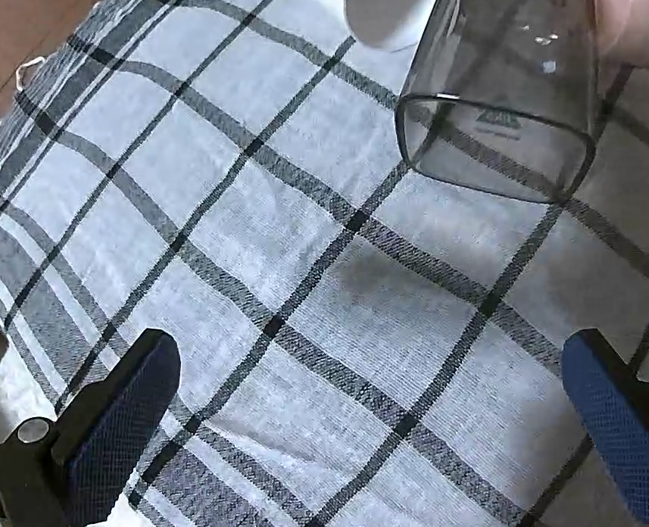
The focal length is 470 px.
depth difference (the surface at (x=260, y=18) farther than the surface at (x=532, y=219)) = 0.06 metres
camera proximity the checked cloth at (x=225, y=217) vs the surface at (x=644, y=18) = the surface at (x=644, y=18)
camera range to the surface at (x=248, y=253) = 0.19 metres
